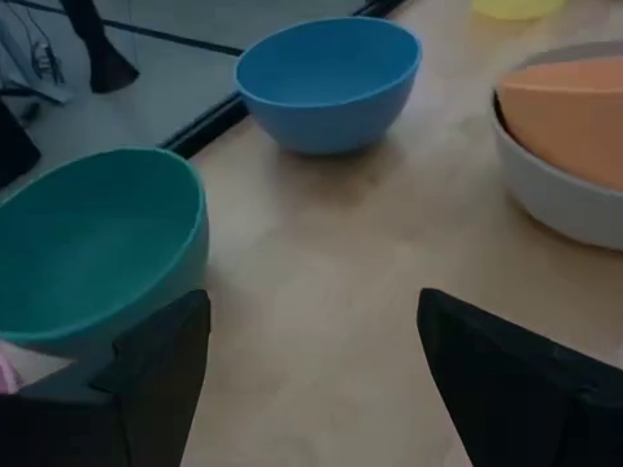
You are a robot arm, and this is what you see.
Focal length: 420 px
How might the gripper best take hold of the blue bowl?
Pinch its rim gently.
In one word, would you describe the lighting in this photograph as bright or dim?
Dim
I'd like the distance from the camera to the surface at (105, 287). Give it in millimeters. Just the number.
304
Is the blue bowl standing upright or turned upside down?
The blue bowl is standing upright.
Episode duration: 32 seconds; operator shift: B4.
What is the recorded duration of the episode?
The recorded duration of the episode is 32 seconds.
